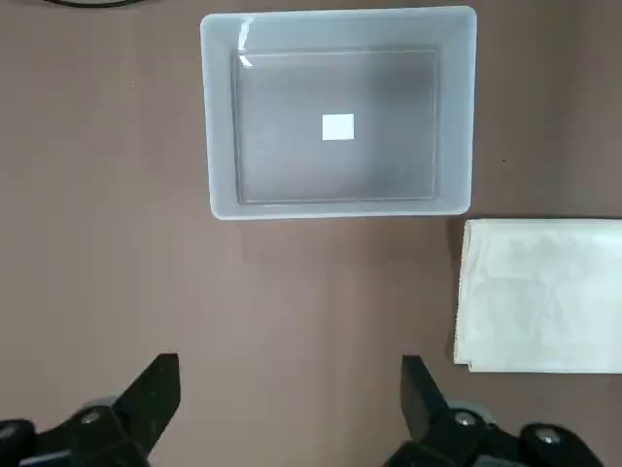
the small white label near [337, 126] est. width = 1.7 in.
